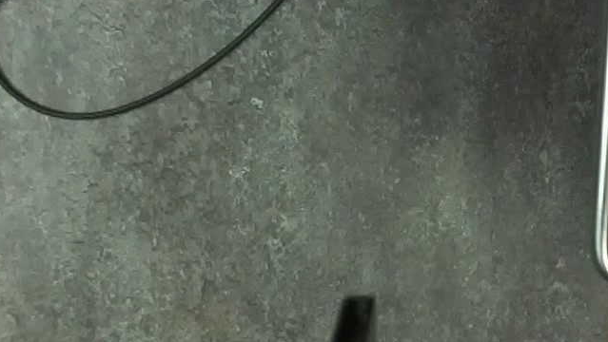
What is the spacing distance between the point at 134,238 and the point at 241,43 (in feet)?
1.046

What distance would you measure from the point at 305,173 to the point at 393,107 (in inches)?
6.04

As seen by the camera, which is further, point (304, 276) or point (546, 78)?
point (304, 276)

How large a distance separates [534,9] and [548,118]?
145mm

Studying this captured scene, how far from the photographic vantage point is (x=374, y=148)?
0.974 m

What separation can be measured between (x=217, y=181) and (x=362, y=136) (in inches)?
8.43

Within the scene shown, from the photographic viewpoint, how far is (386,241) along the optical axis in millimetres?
989

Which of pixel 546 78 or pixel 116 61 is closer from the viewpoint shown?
pixel 546 78

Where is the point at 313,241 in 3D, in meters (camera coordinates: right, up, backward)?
(0.014, -0.102, -1.006)

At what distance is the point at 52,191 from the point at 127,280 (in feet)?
0.530

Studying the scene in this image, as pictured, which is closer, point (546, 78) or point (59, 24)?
point (546, 78)

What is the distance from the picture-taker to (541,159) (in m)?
0.939

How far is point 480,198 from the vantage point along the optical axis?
3.148 feet

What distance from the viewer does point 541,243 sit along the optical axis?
95.3 centimetres

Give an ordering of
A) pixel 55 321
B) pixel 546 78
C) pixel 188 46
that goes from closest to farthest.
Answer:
pixel 546 78 → pixel 188 46 → pixel 55 321

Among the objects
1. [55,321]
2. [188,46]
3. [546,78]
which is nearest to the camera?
[546,78]

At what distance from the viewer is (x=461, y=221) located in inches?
38.11

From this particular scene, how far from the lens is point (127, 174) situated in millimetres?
1035

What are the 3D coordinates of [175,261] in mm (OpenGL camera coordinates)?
(-182, -133, -1042)

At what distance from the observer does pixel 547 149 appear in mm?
936

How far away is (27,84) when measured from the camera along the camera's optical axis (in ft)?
3.415

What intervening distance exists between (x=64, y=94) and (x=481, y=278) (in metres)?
0.633

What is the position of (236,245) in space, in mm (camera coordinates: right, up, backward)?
(-95, -108, -1025)
